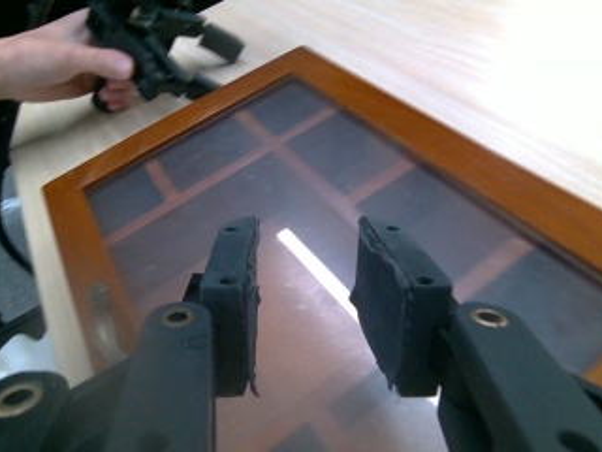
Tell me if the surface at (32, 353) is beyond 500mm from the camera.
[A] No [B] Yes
[A] No
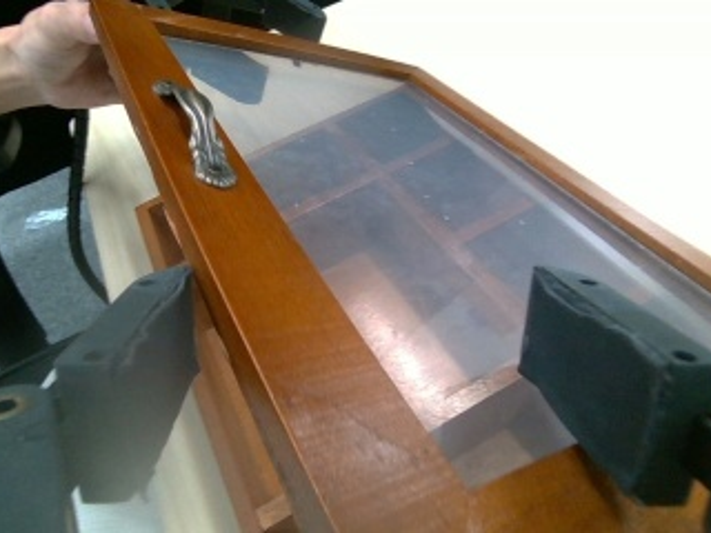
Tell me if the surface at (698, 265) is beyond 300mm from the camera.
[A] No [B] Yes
[A] No
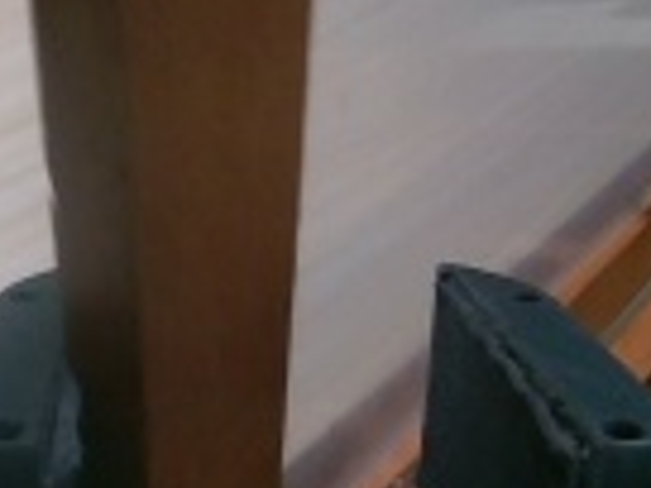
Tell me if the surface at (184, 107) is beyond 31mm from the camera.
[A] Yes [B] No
[A] Yes
